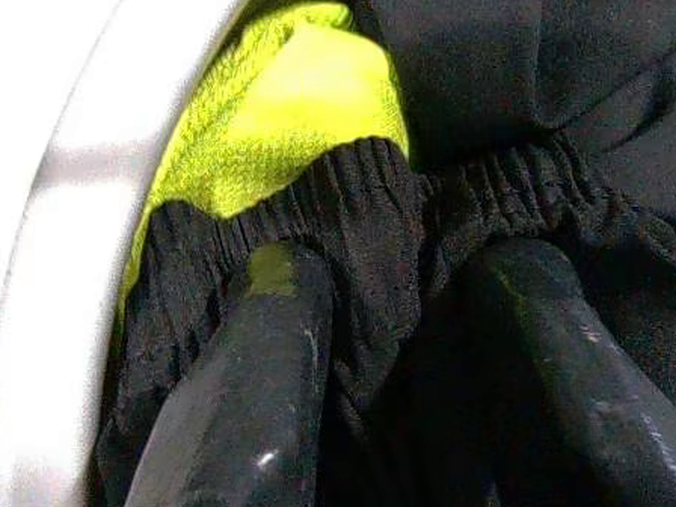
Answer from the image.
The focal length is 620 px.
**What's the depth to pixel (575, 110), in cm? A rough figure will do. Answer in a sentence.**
Looking through the camera, pixel (575, 110) is about 11 cm away.

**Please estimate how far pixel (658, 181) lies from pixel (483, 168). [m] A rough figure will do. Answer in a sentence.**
The direct distance between pixel (658, 181) and pixel (483, 168) works out to 0.04 m.

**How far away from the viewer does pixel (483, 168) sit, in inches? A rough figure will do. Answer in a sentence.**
In camera coordinates, pixel (483, 168) has a depth of 4 in.

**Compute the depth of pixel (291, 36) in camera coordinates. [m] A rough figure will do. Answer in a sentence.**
Pixel (291, 36) is at a depth of 0.11 m.

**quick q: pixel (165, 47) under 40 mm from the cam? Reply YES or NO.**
NO.

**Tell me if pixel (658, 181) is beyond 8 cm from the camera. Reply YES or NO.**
YES.

